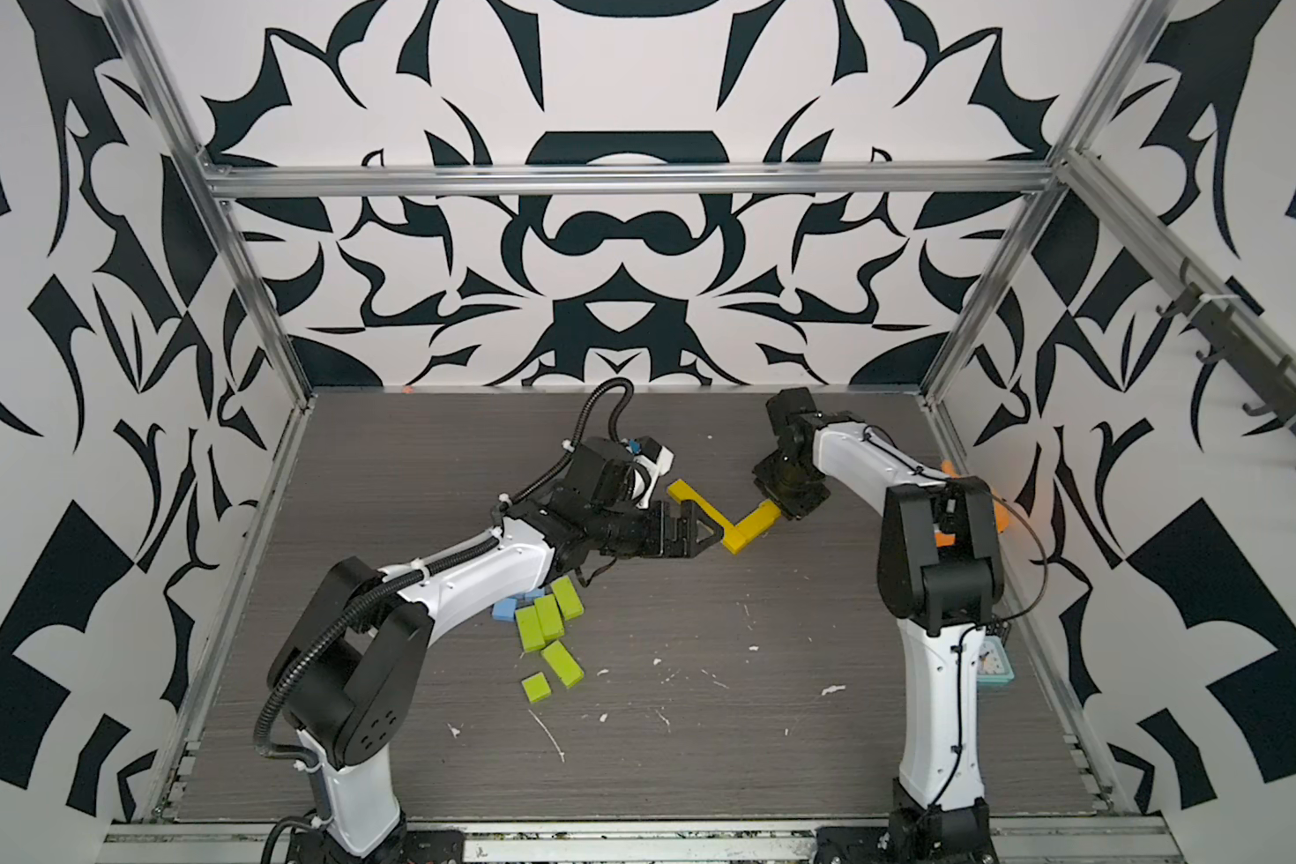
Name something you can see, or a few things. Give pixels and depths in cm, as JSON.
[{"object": "green block", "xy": [556, 656], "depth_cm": 90.2}, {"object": "small green cube", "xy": [537, 688], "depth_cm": 87.7}, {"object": "green block upright pair", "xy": [538, 624], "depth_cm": 93.2}]
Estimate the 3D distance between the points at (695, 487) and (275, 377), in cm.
77.1
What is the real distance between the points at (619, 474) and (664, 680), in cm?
34.4
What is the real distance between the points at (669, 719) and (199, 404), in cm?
79.7
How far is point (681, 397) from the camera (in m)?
1.24
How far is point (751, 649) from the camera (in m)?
0.92
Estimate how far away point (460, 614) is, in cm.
54.9
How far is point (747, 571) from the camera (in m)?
1.00
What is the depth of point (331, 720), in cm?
47.5
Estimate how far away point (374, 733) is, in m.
0.49
